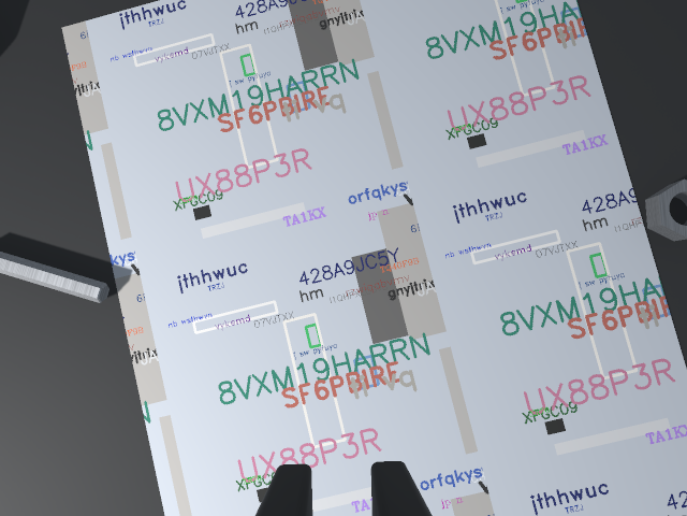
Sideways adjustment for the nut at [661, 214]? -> 11.9 centimetres to the right
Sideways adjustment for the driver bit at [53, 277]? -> 11.4 centimetres to the left
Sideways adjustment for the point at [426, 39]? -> 3.6 centimetres to the right
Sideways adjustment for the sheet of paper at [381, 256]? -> 1.7 centimetres to the right
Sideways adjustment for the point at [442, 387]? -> 4.0 centimetres to the right
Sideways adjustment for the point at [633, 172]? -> 11.6 centimetres to the right
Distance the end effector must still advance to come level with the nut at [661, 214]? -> 8.6 centimetres
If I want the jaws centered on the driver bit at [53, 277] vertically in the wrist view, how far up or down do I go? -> 4.2 centimetres up
